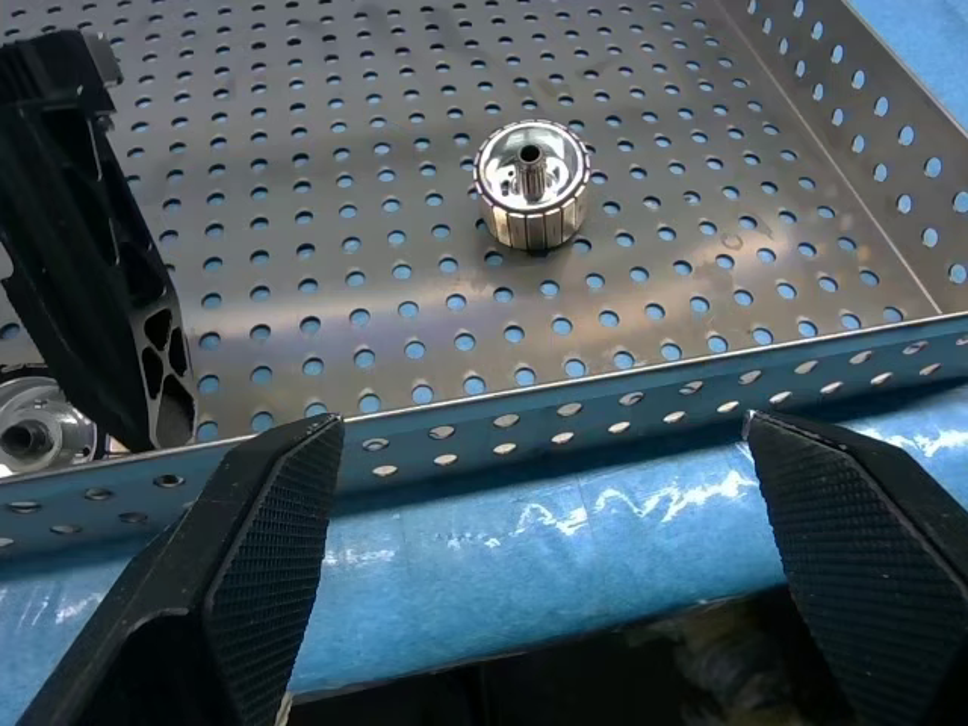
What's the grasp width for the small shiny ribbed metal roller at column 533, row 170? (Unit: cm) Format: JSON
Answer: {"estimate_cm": 3.6}
